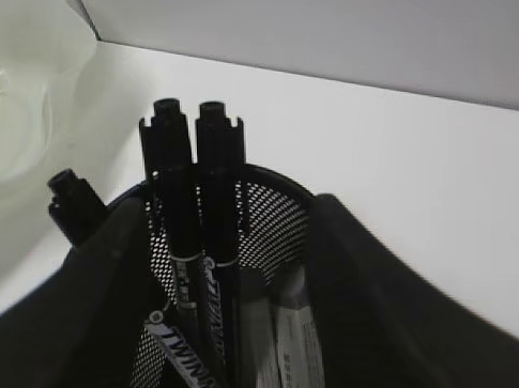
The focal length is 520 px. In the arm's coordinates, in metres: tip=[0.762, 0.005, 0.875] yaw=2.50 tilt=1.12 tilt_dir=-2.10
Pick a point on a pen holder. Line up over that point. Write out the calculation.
Pen holder: at (278, 245)
Going straight down, the gripper lands at: (249, 283)
Error right in the image ≈ 0.007 m
Error up in the image ≈ 0.016 m
Image right, in the arm's axes = (cos(yaw), sin(yaw)) = (cos(2.50), sin(2.50)) = (-0.801, 0.598)
Image up, in the arm's axes = (-sin(yaw), cos(yaw)) = (-0.598, -0.801)
Move = error right · image right + error up · image up = 0.007 · (-0.801, 0.598) + 0.016 · (-0.598, -0.801) = (-0.015, -0.009) m
Goal = tip + move = (0.762, 0.005) + (-0.015, -0.009) = (0.747, -0.004) m
Distance to move = √((-0.015)² + (-0.009)²) = 0.017 m
Lined up to begin with (within 0.02 m)? 0.017 < 0.02, so yes
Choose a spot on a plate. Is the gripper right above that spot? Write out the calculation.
Plate: at (29, 46)
Going straight down, the gripper lands at: (249, 283)
Error right in the image ≈ -0.148 m
Error up in the image ≈ 0.199 m
Image right, in the arm's axes = (cos(yaw), sin(yaw)) = (cos(2.50), sin(2.50)) = (-0.801, 0.598)
Image up, in the arm's axes = (-sin(yaw), cos(yaw)) = (-0.598, -0.801)
Move = error right · image right + error up · image up = -0.148 · (-0.801, 0.598) + 0.199 · (-0.598, -0.801) = (0.000, -0.248) m
Goal = tip + move = (0.762, 0.005) + (0.000, -0.248) = (0.762, -0.243) m
Distance to move = √(0.000² + (-0.248)²) = 0.248 m
Lined up (within 0.02 m)? 0.248 ≥ 0.02, so no
